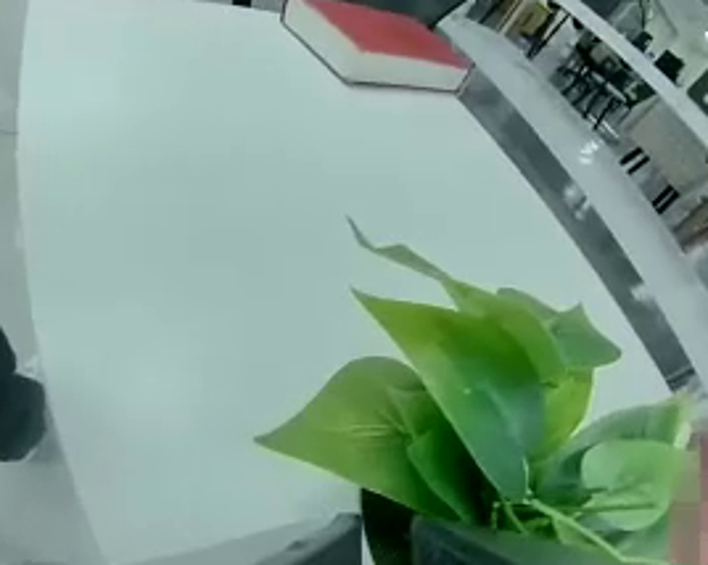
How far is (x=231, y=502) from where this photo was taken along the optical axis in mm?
180

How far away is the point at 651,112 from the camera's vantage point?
2.344 meters

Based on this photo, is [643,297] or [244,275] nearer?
[244,275]

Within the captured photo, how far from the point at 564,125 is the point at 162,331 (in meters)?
1.792

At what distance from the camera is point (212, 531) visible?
0.168m

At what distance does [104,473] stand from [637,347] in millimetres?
585

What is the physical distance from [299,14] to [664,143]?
2974 mm

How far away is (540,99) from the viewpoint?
62.39 inches

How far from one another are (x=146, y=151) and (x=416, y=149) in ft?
0.997

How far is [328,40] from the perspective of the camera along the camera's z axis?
49.0 centimetres

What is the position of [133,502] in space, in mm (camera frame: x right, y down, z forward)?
(-107, 102, 160)

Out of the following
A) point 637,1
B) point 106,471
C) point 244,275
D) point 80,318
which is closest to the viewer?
point 106,471

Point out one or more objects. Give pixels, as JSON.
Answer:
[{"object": "leaves", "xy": [490, 394]}]

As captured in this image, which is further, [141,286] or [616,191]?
[616,191]

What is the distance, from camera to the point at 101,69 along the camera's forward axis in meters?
0.326

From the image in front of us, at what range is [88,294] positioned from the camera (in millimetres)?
209

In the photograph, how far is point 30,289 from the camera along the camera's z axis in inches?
7.67

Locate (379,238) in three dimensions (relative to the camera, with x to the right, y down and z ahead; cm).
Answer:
(2.2, -3.8, 34.7)
